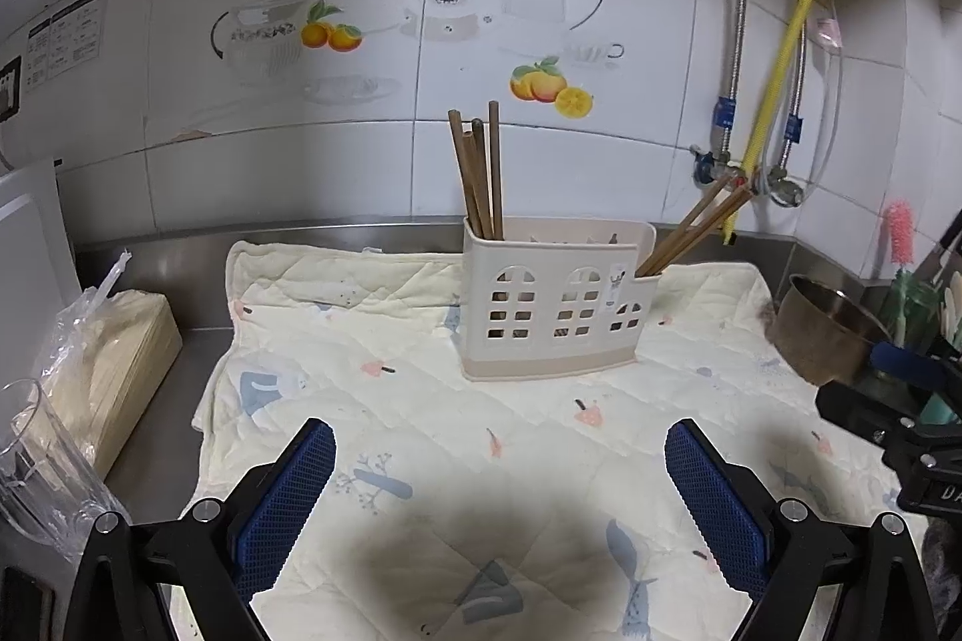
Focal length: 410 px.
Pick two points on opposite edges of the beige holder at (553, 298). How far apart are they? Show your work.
Actual span ≈ 15.5 cm
Opposite edges: (556, 376), (561, 219)
Apparent span = sqrt((561 - 556)^2 + (376 - 219)^2) = 157 px
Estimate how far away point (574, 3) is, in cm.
36.1
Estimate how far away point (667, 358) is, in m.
0.449
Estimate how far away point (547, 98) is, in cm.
41.6
